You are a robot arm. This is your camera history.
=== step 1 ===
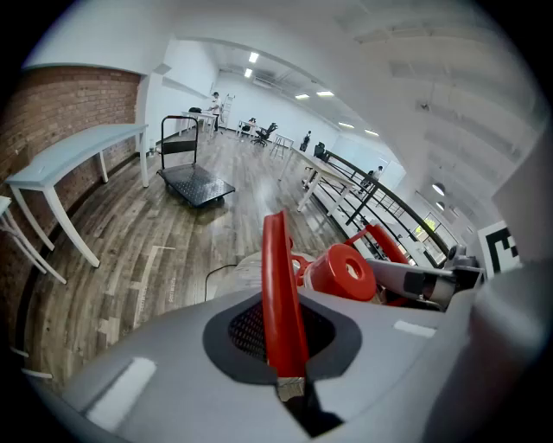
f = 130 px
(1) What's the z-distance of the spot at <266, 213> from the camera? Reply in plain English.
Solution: It's roughly 1.69 m from the lens.
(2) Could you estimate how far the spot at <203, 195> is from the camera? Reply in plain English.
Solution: 1.22 m from the camera.
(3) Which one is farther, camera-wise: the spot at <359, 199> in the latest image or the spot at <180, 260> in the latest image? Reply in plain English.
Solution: My answer is the spot at <359, 199> in the latest image.
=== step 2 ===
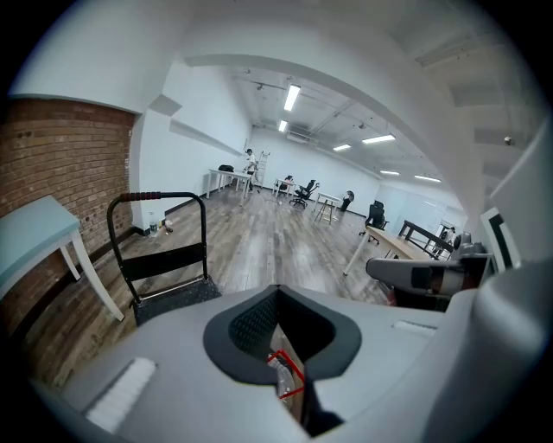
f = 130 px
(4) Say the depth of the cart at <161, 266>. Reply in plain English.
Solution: Roughly 0.55 m from the viewpoint.
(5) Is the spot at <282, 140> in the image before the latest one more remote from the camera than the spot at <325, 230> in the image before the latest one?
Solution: yes
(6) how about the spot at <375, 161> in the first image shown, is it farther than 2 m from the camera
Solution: yes
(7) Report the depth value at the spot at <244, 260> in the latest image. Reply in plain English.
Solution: It's 1.43 m away.
